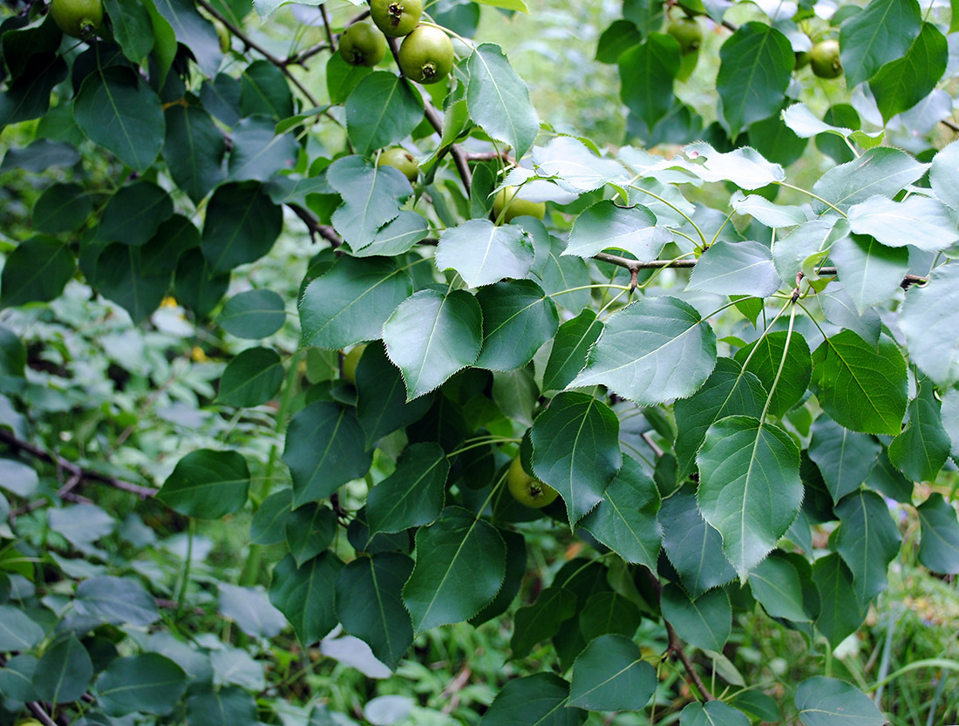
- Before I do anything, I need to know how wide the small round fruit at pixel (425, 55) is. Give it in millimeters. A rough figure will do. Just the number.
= 31
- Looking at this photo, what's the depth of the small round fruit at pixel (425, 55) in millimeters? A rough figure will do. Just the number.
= 478
